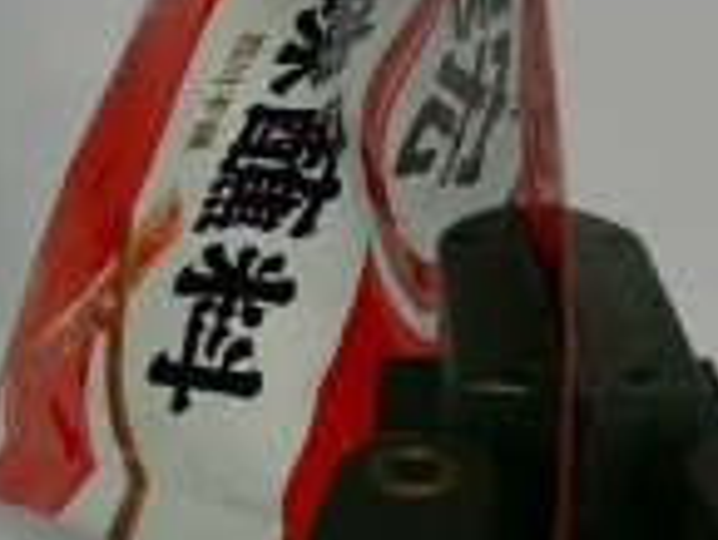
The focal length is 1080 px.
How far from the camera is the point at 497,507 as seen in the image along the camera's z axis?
0.07 m

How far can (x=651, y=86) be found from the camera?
0.856 ft

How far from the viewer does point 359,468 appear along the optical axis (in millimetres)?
74

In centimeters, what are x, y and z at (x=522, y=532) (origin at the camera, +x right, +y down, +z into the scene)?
(1.3, 2.0, 8.3)

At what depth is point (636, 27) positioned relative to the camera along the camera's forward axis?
0.869 ft

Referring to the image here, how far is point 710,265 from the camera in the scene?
248 mm

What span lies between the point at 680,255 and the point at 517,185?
0.480ft

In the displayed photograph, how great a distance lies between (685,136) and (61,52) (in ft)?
0.51

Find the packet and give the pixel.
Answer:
(235,131)

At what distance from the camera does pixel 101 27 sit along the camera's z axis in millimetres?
270

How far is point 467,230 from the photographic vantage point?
11.5 centimetres

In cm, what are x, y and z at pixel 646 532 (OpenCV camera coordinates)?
(2.1, 1.9, 7.8)

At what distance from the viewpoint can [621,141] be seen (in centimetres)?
25.7
